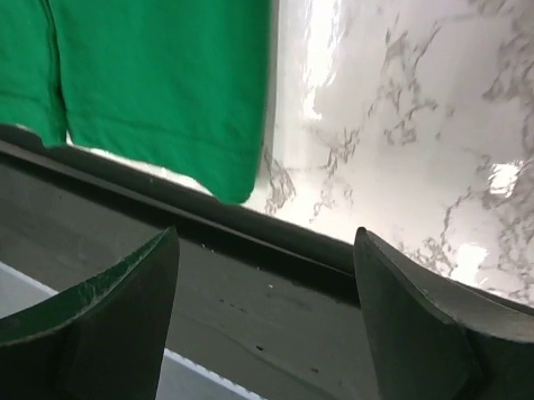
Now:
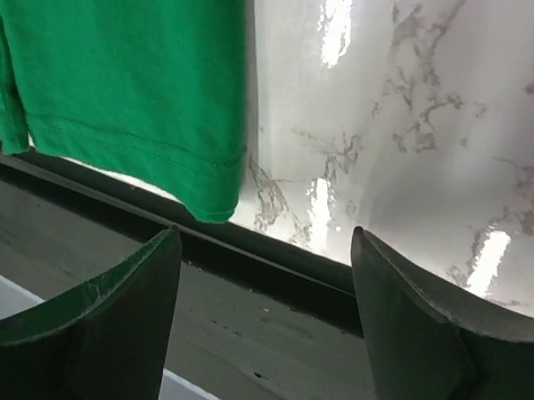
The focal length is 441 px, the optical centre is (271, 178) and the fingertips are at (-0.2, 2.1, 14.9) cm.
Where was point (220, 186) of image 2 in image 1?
[241, 173]
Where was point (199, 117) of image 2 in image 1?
[227, 115]
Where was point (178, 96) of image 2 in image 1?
[209, 97]
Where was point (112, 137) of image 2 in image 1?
[146, 132]
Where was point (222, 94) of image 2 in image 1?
[248, 96]
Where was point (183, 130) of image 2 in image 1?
[212, 126]
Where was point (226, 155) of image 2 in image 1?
[248, 146]
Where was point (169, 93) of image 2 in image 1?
[201, 95]
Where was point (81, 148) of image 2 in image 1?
[115, 142]
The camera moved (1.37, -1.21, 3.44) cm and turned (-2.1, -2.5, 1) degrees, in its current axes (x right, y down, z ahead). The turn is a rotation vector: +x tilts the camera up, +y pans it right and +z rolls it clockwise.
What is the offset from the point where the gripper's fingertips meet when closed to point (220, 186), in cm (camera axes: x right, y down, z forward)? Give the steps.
Same point in image 1: (241, 173)
Lens distortion: small
Corrected for the turn = (241, 173) rotated by (2.1, 2.5, -1) degrees = (260, 157)
Shift in x = 260 - 220 = 40 px
Pixels from centre = 260 - 271 = -11 px
Depth = (focal length * move right - pixels from centre * move ahead) / shift = (441 * 1.37 - (-11) * 3.44) / 40 = (604.17 - (-37.84)) / 40 = 642.01 / 40 = 16.1 cm
Right of the camera = (x - centre x) * depth / focal length = (220 - 271) * 16.1 / 441 = -1.9 cm
Down from the camera = (y - centre y) * depth / focal length = (186 - 178) * 16.1 / 441 = 0.3 cm
From the fingertips = (right, down, depth) - fingertips = (-1.9, 0.3, 16.1) - (-0.2, 2.1, 14.9) = (-1.7, -1.8, 1.2) cm
Between the fingers? no
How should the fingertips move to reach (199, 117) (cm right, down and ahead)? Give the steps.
Same point in image 1: (227, 115)
Lens distortion: small
Corrected for the turn = (227, 115) rotated by (2.1, 2.5, -1) degrees = (245, 99)
Shift in x = 245 - 199 = 46 px
Pixels from centre = 245 - 271 = -26 px
Depth = (focal length * move right - pixels from centre * move ahead) / shift = (441 * 1.37 - (-26) * 3.44) / 46 = (604.17 - (-89.44)) / 46 = 693.61 / 46 = 15.1 cm
Right of the camera = (x - centre x) * depth / focal length = (199 - 271) * 15.1 / 441 = -2.5 cm
Down from the camera = (y - centre y) * depth / focal length = (117 - 178) * 15.1 / 441 = -2.1 cm
From the fingertips = (right, down, depth) - fingertips = (-2.5, -2.1, 15.1) - (-0.2, 2.1, 14.9) = (-2.3, -4.2, 0.2) cm
Between the fingers? no
